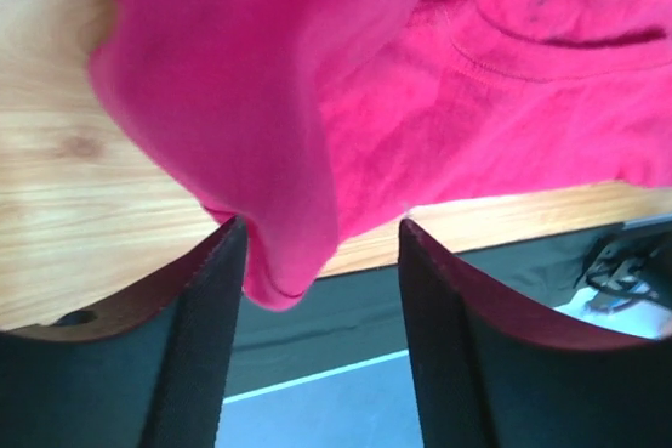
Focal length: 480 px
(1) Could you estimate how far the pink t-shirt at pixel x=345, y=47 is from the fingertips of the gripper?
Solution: Distance is 5.8 cm.
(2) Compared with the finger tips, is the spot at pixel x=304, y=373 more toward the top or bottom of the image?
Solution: The spot at pixel x=304, y=373 is nearer the bottom of the image than the finger tips.
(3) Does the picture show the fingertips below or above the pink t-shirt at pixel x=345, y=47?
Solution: The fingertips appear below the pink t-shirt at pixel x=345, y=47 in the picture.
